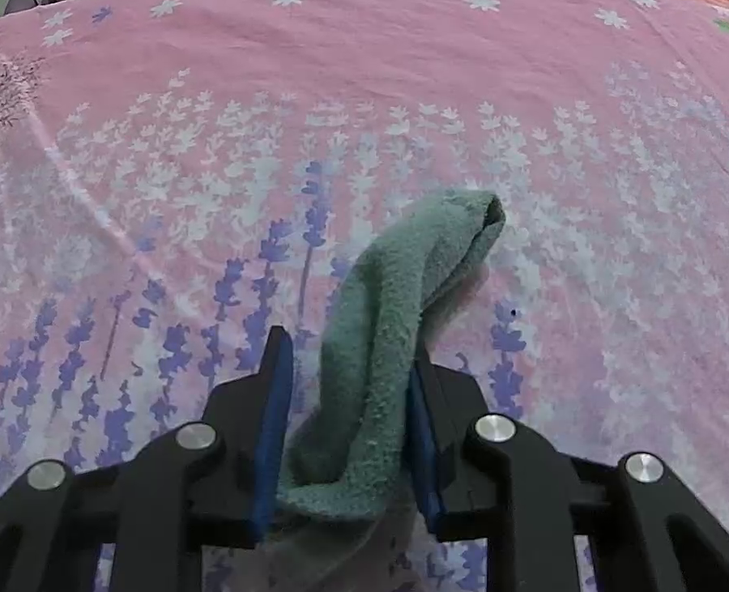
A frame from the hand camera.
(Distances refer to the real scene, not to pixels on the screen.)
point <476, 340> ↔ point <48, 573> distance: 0.11 m
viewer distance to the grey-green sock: 0.11 m
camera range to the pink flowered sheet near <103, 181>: 0.17 m
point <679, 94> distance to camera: 0.19 m
